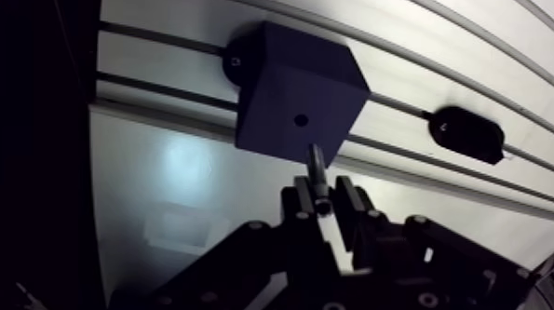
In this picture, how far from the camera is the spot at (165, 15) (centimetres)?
~25.7 cm

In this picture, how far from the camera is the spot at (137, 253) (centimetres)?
~45.9 cm

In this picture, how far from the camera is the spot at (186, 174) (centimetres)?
~35.8 cm

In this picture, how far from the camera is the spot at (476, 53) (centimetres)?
~28.4 cm

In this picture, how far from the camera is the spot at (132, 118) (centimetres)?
~30.9 cm

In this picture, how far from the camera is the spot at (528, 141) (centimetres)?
~35.7 cm

